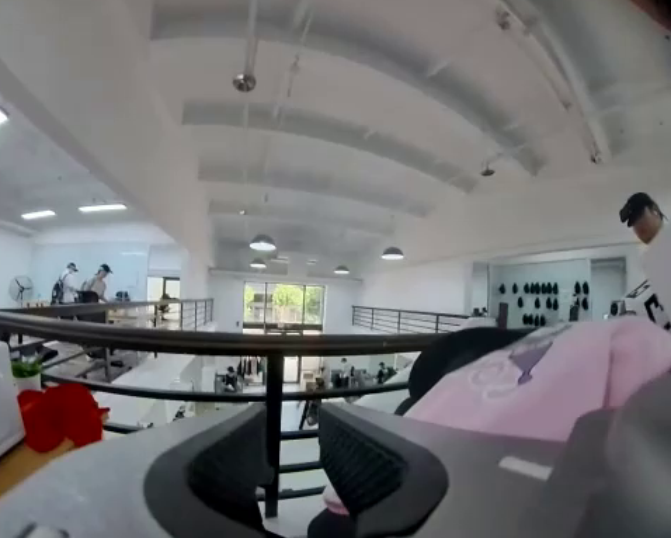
The surface at (441, 320) vs the surface at (282, 187): how much deeper into the scene is the first? Use a full sentence.

The depth of the surface at (441, 320) minus the depth of the surface at (282, 187) comes out to 0.84 meters.

The surface at (440, 281) vs the surface at (155, 166): how much deeper into the scene is the first? Use a full sentence.

The depth of the surface at (440, 281) minus the depth of the surface at (155, 166) comes out to 3.54 meters.

The surface at (211, 186) vs the surface at (174, 167): how much deeper into the scene is the first? Use a full sentence.

The depth of the surface at (211, 186) minus the depth of the surface at (174, 167) comes out to 1.69 meters.

please estimate depth for the surface at (274, 124)
Use a full sentence.

The surface at (274, 124) has a depth from the camera of 2.95 meters.

How far are the surface at (174, 167) and the surface at (441, 320) from each other? Use a full sentence.

As the crow flies, the surface at (174, 167) to the surface at (441, 320) is 6.65 meters.

